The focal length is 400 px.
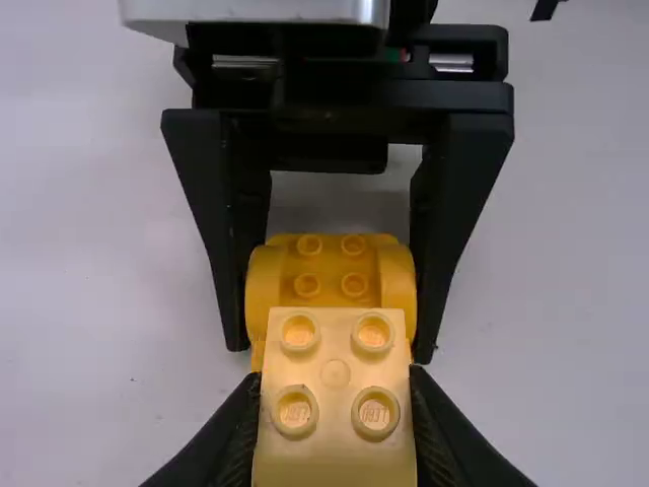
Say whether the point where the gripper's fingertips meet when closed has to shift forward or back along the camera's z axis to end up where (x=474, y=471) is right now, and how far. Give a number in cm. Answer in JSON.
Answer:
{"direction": "back", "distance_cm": 4.1}

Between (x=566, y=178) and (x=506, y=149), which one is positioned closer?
(x=506, y=149)

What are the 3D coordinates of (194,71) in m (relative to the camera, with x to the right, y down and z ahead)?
(-0.039, -0.049, 0.110)

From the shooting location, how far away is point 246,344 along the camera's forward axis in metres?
0.141

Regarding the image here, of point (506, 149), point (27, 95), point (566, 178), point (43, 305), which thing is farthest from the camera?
point (27, 95)

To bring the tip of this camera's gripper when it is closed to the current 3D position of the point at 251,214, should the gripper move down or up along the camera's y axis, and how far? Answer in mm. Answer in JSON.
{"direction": "up", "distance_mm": 46}

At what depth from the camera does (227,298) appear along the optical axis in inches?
5.05

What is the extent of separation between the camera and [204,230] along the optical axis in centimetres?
11.9

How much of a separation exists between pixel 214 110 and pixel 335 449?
89 mm

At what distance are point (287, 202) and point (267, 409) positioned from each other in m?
0.116

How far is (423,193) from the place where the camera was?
5.36 inches

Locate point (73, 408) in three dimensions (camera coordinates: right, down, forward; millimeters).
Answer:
(-91, 57, 138)

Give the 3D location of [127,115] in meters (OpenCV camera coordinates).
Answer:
(-0.117, -0.075, 0.222)

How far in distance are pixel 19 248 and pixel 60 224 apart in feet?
0.061

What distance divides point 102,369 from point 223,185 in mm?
89

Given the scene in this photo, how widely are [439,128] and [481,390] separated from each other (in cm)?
9.1

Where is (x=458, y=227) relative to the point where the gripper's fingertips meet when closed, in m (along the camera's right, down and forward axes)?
(0.036, -0.040, 0.021)

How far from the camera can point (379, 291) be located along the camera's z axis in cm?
11.8

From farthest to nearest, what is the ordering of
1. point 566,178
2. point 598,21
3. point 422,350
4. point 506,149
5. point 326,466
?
point 598,21
point 566,178
point 422,350
point 506,149
point 326,466

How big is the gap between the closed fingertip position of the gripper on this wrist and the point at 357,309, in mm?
20

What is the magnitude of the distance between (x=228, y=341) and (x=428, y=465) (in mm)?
82

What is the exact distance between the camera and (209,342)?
150 millimetres

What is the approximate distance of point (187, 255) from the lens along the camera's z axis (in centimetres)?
17.2

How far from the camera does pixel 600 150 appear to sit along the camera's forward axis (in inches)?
8.00

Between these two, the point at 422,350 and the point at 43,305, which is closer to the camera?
the point at 422,350

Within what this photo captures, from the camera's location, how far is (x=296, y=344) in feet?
0.305

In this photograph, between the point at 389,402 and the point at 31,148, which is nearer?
the point at 389,402
